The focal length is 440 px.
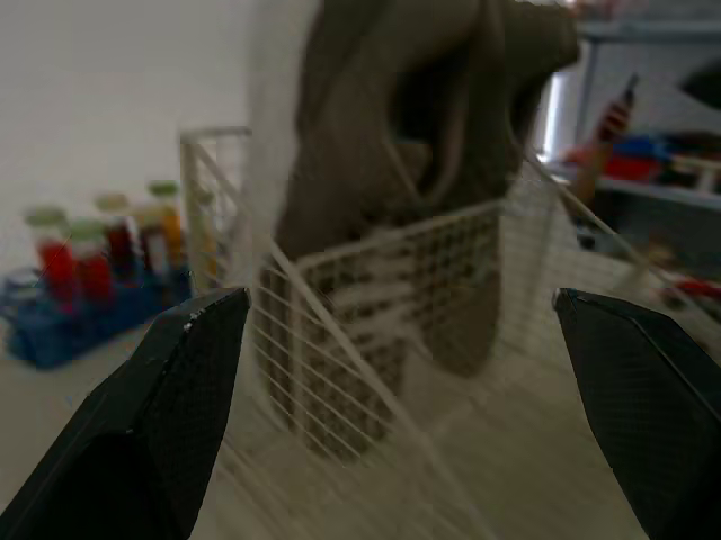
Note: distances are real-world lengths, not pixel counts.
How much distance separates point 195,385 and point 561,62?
0.798ft

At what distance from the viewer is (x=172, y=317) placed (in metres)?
0.07

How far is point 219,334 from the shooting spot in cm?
8.3

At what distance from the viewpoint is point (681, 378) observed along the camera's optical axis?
6.3 centimetres

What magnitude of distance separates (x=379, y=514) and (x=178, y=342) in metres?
0.25

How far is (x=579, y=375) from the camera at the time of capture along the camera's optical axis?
0.09 metres

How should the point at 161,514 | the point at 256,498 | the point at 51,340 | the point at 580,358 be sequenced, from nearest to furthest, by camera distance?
1. the point at 161,514
2. the point at 580,358
3. the point at 256,498
4. the point at 51,340

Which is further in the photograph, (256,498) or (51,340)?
(51,340)

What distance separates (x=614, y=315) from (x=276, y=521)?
0.846ft

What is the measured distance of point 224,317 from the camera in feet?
0.28

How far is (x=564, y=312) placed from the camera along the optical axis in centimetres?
9.8

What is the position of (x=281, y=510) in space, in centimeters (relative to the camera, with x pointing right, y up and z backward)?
(-5.0, -14.9, -27.5)

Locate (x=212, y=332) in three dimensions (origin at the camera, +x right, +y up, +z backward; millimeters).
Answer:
(-27, -11, -80)

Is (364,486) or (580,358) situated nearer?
(580,358)

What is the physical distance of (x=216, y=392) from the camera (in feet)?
0.26

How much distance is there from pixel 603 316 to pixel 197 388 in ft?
0.24

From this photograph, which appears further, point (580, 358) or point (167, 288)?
point (167, 288)

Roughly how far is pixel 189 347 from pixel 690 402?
7.4 cm

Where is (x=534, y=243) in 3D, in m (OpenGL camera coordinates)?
(0.139, 0.022, -0.355)

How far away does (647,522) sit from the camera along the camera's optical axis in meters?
0.07

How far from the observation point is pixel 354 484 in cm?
28.8

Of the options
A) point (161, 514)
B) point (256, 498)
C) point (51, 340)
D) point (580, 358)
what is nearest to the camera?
point (161, 514)

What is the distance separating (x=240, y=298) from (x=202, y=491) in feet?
0.12
